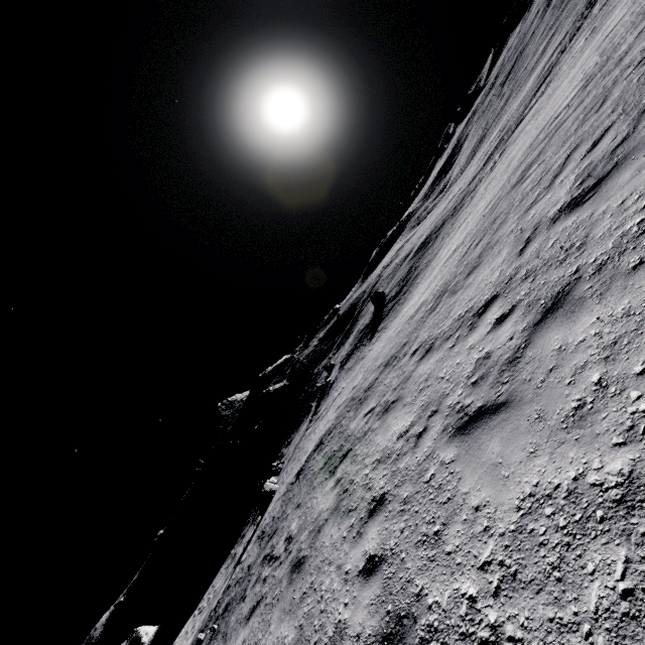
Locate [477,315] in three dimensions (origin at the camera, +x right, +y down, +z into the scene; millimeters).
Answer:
(3047, -129, 6352)

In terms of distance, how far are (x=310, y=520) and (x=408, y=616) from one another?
5.93 m

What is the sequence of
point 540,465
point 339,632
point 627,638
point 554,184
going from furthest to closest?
1. point 554,184
2. point 339,632
3. point 540,465
4. point 627,638

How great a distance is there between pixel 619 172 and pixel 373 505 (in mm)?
6250

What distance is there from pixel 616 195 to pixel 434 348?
4.26 meters

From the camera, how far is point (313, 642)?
4508 millimetres

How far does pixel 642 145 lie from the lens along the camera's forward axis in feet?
14.6

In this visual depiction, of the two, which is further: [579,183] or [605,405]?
[579,183]

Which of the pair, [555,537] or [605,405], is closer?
[555,537]

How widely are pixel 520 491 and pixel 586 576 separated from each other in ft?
2.79

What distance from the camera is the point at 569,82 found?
44.7ft

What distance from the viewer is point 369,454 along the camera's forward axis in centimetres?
730

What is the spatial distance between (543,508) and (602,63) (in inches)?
525

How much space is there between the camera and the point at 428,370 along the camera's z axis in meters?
7.05

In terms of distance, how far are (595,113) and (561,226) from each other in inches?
168

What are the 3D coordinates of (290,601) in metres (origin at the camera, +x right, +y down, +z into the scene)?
(-0.62, 5.44, 6.30)

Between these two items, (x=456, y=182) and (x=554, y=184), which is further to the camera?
(x=456, y=182)

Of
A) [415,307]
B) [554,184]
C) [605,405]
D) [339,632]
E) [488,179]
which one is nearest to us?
[605,405]

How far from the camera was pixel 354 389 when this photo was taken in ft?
52.6

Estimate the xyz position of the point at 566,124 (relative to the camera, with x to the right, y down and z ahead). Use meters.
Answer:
(6.81, -5.52, 8.98)

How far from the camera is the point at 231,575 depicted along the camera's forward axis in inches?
701

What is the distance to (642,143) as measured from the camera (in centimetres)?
448

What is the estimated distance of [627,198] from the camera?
401 centimetres
